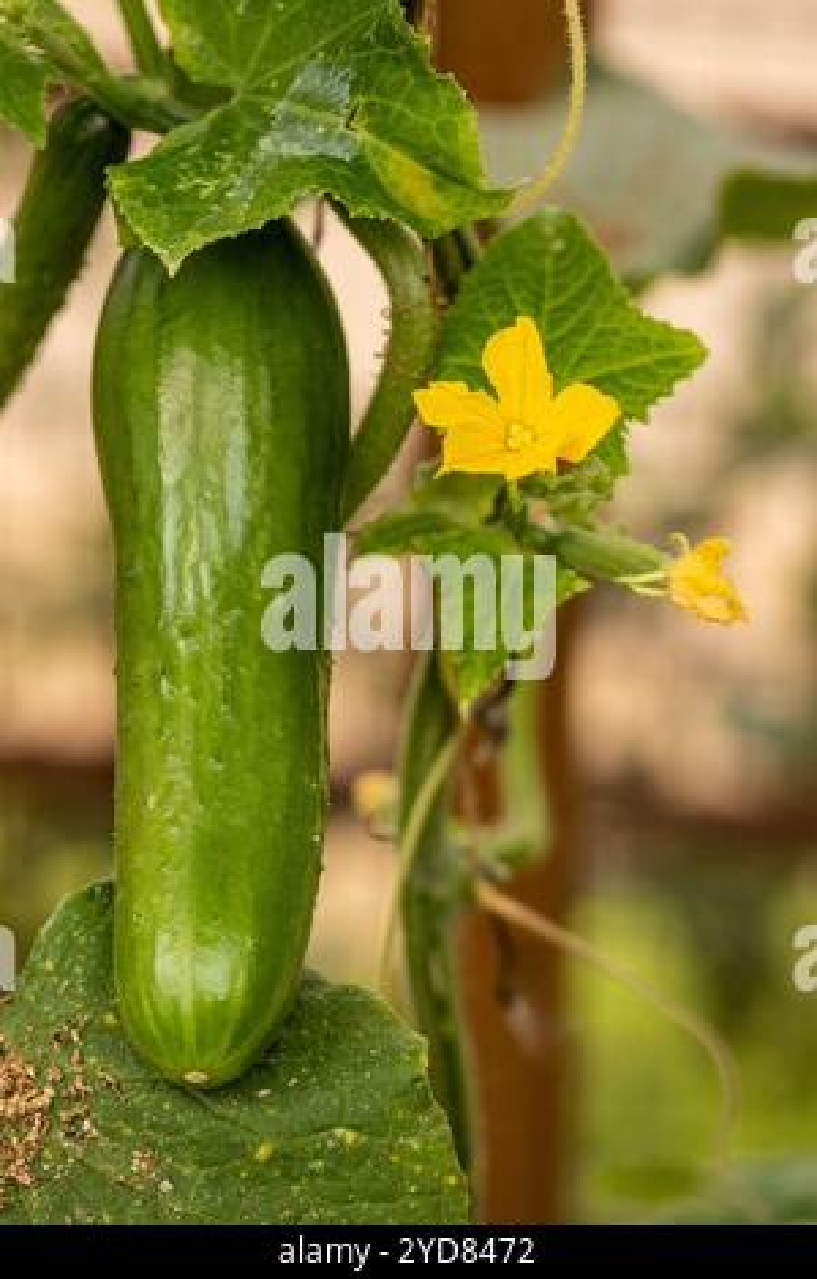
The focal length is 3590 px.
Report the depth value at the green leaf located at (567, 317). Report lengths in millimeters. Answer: Estimated at 729 millimeters.
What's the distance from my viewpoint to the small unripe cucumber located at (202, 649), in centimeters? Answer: Roughly 70.1 centimeters from the viewpoint.
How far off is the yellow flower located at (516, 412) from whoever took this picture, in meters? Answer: 0.696 meters.
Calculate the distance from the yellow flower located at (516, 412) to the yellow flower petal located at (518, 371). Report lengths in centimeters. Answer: Looks like 0.9 centimeters.
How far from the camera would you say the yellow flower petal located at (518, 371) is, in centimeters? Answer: Maybe 70.0 centimeters.
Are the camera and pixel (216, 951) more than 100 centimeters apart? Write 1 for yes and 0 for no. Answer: 0
